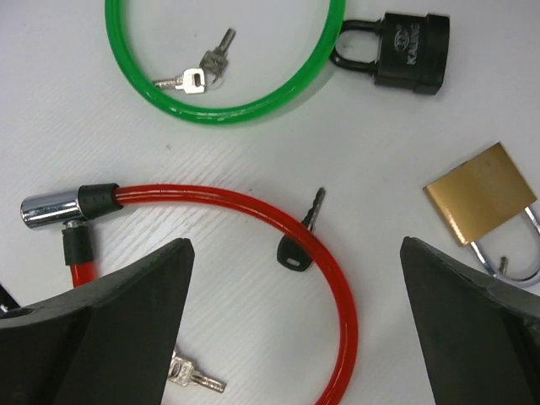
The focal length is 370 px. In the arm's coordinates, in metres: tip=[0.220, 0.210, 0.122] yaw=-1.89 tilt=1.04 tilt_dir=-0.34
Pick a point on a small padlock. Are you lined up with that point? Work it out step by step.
Small padlock: pixel (410, 65)
Spot straight below the gripper: (293, 251)
Error right in the picture ≈ 0.082 m
Error up in the picture ≈ 0.131 m
Picture right, in the arm's axes = (cos(yaw), sin(yaw)) = (cos(-1.89), sin(-1.89)) = (-0.314, -0.949)
Picture up, in the arm's axes = (-sin(yaw), cos(yaw)) = (0.949, -0.314)
Move = error right · picture right + error up · picture up = 0.082 · (-0.314, -0.949) + 0.131 · (0.949, -0.314) = (0.099, -0.119) m
Target = tip + move = (0.220, 0.210) + (0.099, -0.119) = (0.319, 0.091) m
Length of the move = √(0.099² + (-0.119)²) = 0.155 m
Lined up (within 0.02 m)? 0.155 ≥ 0.02, so no
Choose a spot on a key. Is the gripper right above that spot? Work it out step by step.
Key: pixel (293, 257)
Spot straight below the gripper: (293, 251)
Error right in the picture ≈ -0.001 m
Error up in the picture ≈ -0.003 m
Picture right, in the arm's axes = (cos(yaw), sin(yaw)) = (cos(-1.89), sin(-1.89)) = (-0.314, -0.949)
Picture up, in the arm's axes = (-sin(yaw), cos(yaw)) = (0.949, -0.314)
Move = error right · picture right + error up · picture up = -0.001 · (-0.314, -0.949) + (-0.003) · (0.949, -0.314) = (-0.003, 0.002) m
Target = tip + move = (0.220, 0.210) + (-0.003, 0.002) = (0.217, 0.212) m
Length of the move = √((-0.003)² + 0.002²) = 0.004 m
Lined up (within 0.02 m)? 0.004 < 0.02, so yes
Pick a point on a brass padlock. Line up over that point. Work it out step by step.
Brass padlock: pixel (482, 194)
Spot straight below the gripper: (293, 251)
Error right in the picture ≈ 0.133 m
Error up in the picture ≈ 0.041 m
Picture right, in the arm's axes = (cos(yaw), sin(yaw)) = (cos(-1.89), sin(-1.89)) = (-0.314, -0.949)
Picture up, in the arm's axes = (-sin(yaw), cos(yaw)) = (0.949, -0.314)
Move = error right · picture right + error up · picture up = 0.133 · (-0.314, -0.949) + 0.041 · (0.949, -0.314) = (-0.003, -0.139) m
Target = tip + move = (0.220, 0.210) + (-0.003, -0.139) = (0.217, 0.071) m
Length of the move = √((-0.003)² + (-0.139)²) = 0.139 m
Lined up to begin with (within 0.02 m)? 0.139 ≥ 0.02, so no
